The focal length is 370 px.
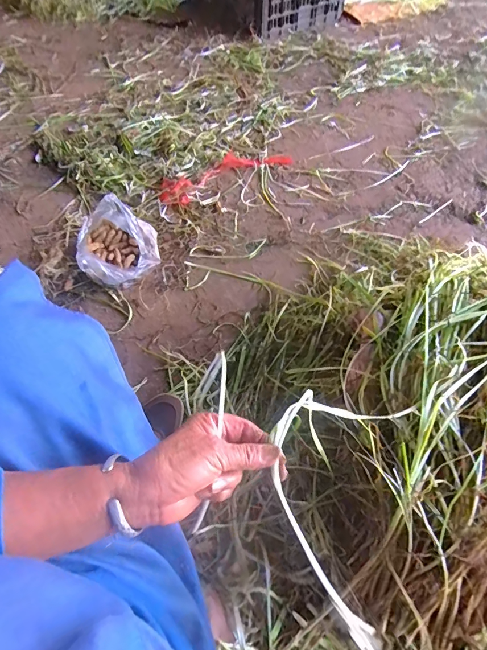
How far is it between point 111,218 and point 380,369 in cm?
74.1

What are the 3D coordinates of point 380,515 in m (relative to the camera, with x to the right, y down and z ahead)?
(0.173, 0.240, 0.461)

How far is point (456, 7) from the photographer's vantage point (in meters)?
1.959

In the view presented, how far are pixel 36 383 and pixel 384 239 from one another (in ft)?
2.991

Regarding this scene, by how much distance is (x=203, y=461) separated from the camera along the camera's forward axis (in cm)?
30.0

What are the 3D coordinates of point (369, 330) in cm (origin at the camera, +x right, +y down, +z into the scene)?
(21.1, 1.0, 61.5)

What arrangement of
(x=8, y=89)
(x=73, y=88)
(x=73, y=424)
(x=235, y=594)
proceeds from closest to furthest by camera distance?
(x=73, y=424) → (x=235, y=594) → (x=8, y=89) → (x=73, y=88)

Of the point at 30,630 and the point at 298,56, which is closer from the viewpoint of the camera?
the point at 30,630

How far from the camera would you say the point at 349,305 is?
722 millimetres

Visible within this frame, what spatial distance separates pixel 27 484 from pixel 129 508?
0.082 meters

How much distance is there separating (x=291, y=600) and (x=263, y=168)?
1.102m

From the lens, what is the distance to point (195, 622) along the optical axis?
41.6cm

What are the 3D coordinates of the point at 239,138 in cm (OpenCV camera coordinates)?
(-1.5, -63.7, 125.0)

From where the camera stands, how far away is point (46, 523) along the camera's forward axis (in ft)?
0.904

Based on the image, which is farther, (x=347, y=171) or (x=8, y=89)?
(x=8, y=89)

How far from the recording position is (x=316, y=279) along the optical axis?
36.31 inches

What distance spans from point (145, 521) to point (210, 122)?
1343 millimetres

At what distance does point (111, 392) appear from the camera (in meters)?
0.432

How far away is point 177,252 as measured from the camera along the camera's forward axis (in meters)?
0.965

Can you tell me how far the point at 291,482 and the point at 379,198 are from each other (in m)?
0.884

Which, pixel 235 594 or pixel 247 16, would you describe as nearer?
pixel 235 594

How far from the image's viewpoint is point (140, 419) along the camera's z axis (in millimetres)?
515

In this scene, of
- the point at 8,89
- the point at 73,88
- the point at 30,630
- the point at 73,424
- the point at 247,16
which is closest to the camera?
the point at 30,630
